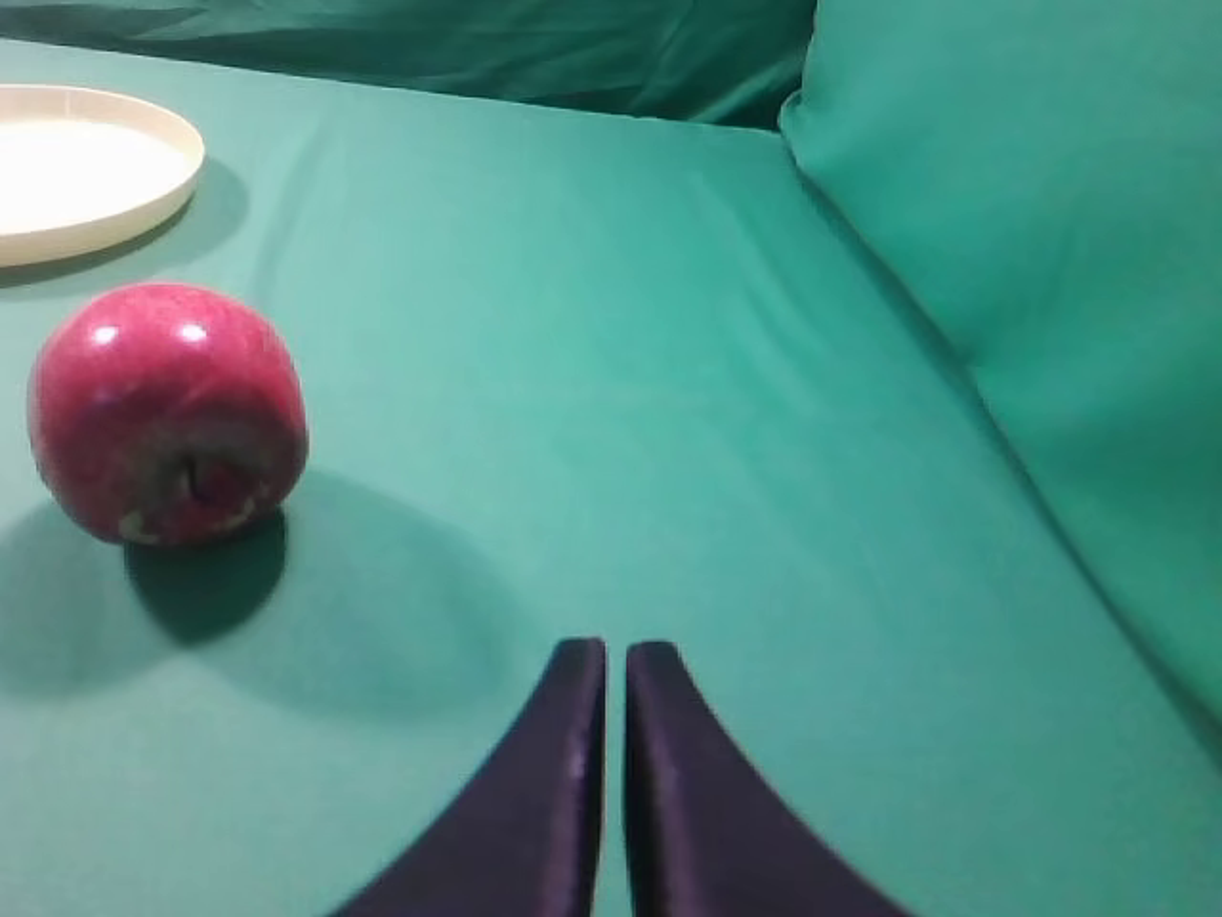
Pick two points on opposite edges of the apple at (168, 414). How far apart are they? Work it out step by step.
Physical size ≈ 6.2 cm
Edge pixels: (168, 283), (168, 545)
Size in pixels = 545 − 283 = 262 px
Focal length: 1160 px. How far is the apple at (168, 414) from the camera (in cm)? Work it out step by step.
Depth = focal length × physical size ÷ size in pixels = 1160 × 6.2 ÷ 262 = 27.5 cm
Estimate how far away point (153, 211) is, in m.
0.44
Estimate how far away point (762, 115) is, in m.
0.67
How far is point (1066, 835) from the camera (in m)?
0.27
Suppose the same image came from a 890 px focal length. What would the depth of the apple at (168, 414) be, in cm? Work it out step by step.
Depth = focal length × physical size ÷ size in pixels = 890 × 6.2 ÷ 262 = 21.1 cm
